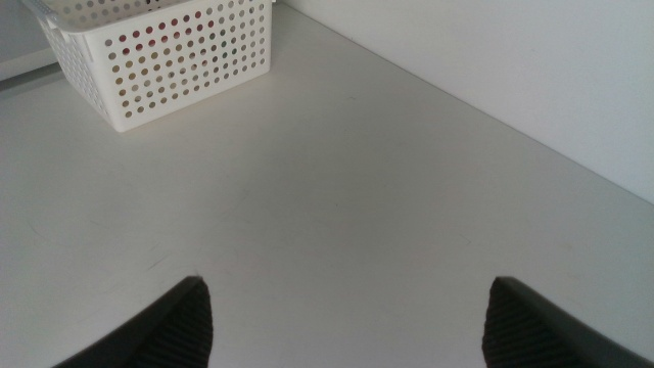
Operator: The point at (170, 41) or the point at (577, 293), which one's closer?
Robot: The closer one is the point at (577, 293).
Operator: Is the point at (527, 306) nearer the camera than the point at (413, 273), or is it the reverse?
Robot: It looks like the point at (527, 306) is nearer.
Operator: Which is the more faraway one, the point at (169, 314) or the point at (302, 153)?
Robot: The point at (302, 153) is the farther one.
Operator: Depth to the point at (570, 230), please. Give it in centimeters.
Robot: Approximately 51.1 centimetres.
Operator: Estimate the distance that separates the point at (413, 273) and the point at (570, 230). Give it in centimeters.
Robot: Roughly 19.2 centimetres in a straight line.
